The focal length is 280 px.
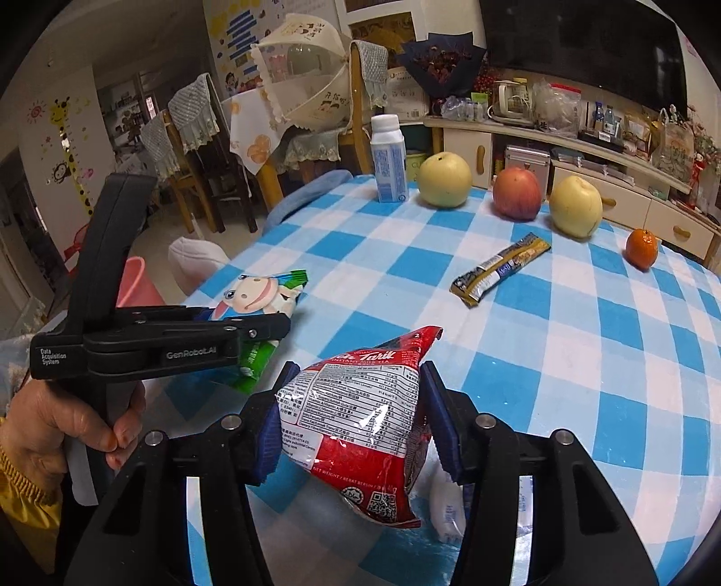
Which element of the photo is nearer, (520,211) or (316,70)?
(520,211)

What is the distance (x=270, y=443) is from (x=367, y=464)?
0.111 feet

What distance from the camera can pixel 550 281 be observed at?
0.23 m

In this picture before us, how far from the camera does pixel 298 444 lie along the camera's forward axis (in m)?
0.09

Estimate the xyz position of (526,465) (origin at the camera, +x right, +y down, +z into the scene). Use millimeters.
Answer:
(49, 50, 61)

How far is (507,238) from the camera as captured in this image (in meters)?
0.30

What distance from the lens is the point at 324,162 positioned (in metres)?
1.68

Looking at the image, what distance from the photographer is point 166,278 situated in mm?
1331

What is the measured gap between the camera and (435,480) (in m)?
0.12

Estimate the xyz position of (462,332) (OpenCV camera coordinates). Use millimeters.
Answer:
(80, 28, 210)

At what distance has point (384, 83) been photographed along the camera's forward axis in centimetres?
116.2

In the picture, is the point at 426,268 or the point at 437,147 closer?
the point at 426,268

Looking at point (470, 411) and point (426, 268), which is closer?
point (470, 411)

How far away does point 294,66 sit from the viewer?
1.17 metres

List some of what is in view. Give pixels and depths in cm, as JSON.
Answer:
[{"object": "small white packet", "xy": [446, 505], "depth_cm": 10.6}, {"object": "pink bin", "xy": [135, 284], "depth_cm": 26.0}, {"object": "red milk-tea packet", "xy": [361, 415], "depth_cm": 9.3}]

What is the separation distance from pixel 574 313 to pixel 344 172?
485 mm

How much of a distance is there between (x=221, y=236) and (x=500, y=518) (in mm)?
1791

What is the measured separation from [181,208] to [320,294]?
1994mm
